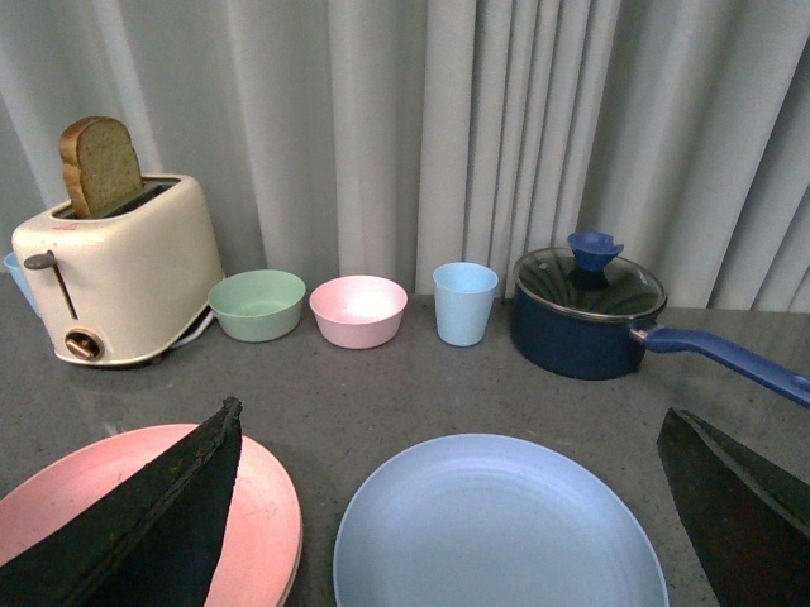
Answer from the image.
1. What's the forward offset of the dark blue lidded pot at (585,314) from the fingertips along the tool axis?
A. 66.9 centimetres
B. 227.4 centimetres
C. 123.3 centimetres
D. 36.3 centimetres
D
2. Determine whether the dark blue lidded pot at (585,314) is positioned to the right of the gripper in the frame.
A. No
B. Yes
B
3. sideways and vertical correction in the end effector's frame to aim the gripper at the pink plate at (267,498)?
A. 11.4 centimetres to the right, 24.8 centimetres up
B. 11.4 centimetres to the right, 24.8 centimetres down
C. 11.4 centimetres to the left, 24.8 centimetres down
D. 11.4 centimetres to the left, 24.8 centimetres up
C
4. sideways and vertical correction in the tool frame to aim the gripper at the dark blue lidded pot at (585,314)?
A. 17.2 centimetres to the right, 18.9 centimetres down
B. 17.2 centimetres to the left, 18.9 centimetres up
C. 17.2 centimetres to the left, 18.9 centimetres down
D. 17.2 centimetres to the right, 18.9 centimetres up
A
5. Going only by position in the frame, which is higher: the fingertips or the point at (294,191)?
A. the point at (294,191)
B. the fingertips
A
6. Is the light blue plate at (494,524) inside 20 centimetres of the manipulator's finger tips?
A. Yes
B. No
B
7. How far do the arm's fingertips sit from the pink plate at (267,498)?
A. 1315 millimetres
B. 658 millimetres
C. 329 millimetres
C
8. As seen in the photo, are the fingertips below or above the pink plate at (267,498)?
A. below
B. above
B
